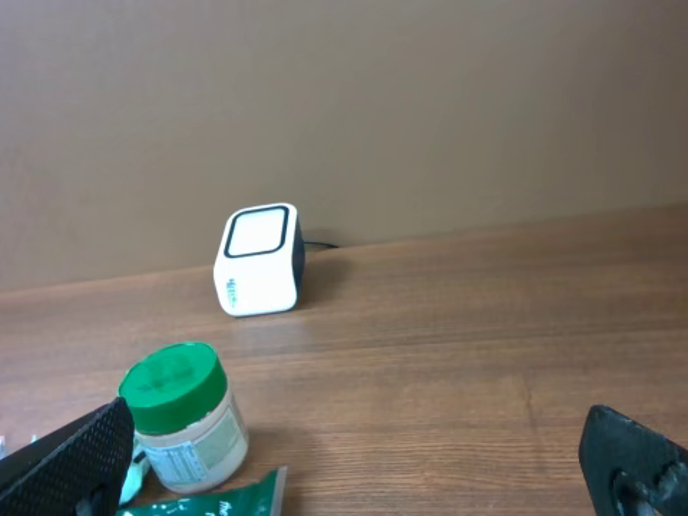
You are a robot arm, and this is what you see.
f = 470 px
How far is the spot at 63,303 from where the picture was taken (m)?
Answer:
Roughly 0.659 m from the viewpoint.
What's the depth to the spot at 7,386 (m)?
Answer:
That's 0.492 m.
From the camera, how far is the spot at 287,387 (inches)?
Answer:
It's roughly 15.7 in from the lens.
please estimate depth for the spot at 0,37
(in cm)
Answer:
57.2 cm or so.
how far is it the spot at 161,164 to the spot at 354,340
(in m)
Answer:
approx 0.370 m
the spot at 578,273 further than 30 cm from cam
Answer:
Yep.
